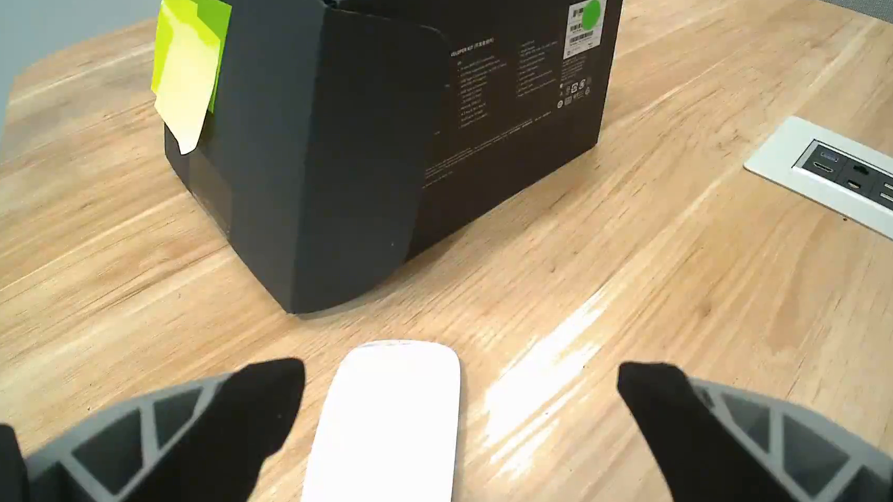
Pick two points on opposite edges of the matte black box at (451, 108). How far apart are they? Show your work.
True size ≈ 25.9 cm
Endpoints: (211, 104), (603, 112)
Size in pixels = sqrt((603 - 211)^2 + (112 - 104)^2) = 392 px
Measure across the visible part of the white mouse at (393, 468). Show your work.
True size ≈ 5.9 cm
Endpoints: (308, 457), (455, 476)
Size in pixels = sqrt((455 - 308)^2 + (476 - 457)^2) = 148 px
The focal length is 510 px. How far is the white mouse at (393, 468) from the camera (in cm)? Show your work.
Distance from the camera = focal length * true size / size in pixels = 510 * 5.9 / 148 = 20.3 cm
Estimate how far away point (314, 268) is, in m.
0.245
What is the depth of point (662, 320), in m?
0.263
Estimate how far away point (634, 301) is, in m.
0.275
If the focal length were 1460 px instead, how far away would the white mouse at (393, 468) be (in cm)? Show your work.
Distance from the camera = focal length * true size / size in pixels = 1460 * 5.9 / 148 = 58.2 cm
